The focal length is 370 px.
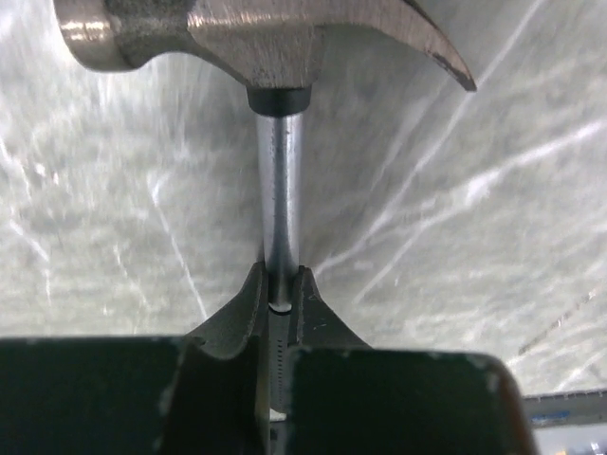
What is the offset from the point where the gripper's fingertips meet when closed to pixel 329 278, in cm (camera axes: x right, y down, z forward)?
(1.8, 0.4, 1.6)

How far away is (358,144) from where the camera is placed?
0.375 ft

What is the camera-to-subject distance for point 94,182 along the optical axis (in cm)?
11.3

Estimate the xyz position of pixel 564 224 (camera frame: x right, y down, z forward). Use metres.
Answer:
(0.112, -0.002, 0.157)

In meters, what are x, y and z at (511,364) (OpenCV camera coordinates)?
(0.160, 0.103, 0.281)

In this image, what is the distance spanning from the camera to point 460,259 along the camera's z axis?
0.17 m

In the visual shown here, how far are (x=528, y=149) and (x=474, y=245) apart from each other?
0.05m

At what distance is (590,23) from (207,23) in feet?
0.32

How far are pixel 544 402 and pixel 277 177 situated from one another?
16.34 inches

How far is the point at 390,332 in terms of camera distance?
0.703 feet

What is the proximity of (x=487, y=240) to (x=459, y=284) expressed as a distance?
3.4cm

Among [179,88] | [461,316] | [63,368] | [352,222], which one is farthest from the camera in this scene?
[461,316]

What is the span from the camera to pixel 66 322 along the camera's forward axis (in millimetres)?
168

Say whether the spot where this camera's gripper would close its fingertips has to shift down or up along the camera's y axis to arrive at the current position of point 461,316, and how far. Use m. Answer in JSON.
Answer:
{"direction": "down", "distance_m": 0.031}

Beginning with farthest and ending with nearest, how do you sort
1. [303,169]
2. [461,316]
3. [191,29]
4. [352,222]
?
[461,316] → [352,222] → [303,169] → [191,29]

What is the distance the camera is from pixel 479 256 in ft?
0.55

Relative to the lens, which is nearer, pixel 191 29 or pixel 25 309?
pixel 191 29

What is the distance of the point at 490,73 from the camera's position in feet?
0.33

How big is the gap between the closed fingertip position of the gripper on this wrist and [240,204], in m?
0.04

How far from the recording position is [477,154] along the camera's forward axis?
0.404 feet

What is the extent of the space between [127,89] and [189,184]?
0.03m

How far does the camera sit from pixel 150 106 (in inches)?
3.83

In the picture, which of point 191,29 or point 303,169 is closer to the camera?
point 191,29

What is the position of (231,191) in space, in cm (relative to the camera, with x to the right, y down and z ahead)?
(-2.3, -1.3, 12.2)

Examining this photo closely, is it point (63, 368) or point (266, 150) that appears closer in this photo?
point (63, 368)

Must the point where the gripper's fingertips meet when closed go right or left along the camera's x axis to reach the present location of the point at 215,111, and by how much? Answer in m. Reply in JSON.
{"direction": "left", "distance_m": 0.018}
